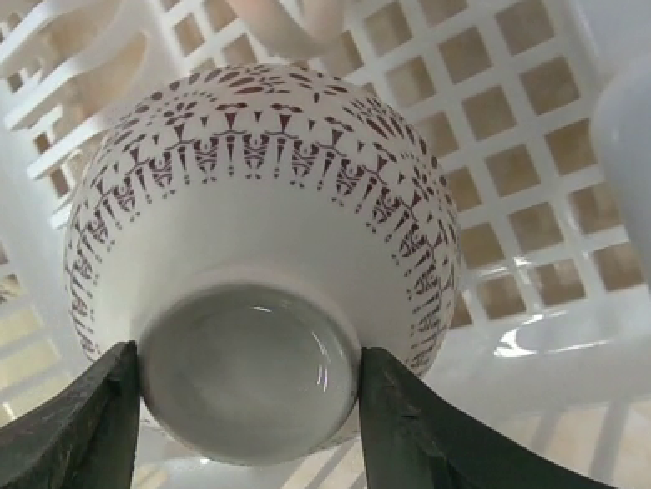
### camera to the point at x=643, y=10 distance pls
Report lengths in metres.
0.164 metres

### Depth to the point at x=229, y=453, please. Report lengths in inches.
5.5 inches

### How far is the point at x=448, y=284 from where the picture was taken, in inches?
6.6 inches

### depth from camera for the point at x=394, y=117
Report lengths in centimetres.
17.0 centimetres

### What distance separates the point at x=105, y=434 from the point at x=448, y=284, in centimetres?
9.8 centimetres

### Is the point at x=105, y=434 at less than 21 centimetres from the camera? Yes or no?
Yes

